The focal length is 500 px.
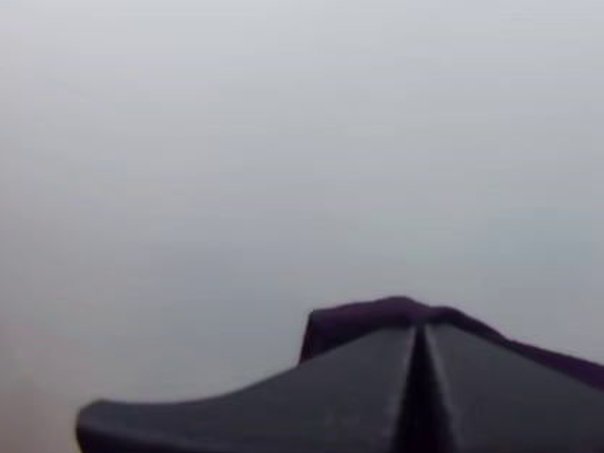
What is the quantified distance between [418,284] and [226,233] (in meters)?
0.21

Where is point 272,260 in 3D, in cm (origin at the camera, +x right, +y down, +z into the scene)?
(-3.2, 3.6, 54.2)

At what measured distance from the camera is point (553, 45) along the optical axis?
0.45 metres

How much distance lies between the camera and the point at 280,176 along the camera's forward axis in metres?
0.52

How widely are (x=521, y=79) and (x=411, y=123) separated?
0.12 meters

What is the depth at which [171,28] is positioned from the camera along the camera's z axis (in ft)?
1.63

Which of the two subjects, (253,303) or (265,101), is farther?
(253,303)

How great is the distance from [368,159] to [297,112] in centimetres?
8.7

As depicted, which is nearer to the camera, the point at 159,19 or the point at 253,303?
the point at 159,19

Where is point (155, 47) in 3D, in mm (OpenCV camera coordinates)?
(-166, -186, 503)

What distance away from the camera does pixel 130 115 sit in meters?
0.52

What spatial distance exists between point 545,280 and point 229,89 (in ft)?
1.31

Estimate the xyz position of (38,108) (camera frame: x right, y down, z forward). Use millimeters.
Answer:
(-328, -133, 540)

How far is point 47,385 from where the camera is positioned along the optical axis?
0.64m

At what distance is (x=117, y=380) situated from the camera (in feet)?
2.01

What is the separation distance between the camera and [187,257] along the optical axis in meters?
0.55

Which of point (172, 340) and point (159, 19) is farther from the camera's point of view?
point (172, 340)

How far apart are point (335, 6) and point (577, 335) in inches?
18.22

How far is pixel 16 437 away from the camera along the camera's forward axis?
26.96 inches

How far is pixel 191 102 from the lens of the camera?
511mm

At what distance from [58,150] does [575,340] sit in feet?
2.15
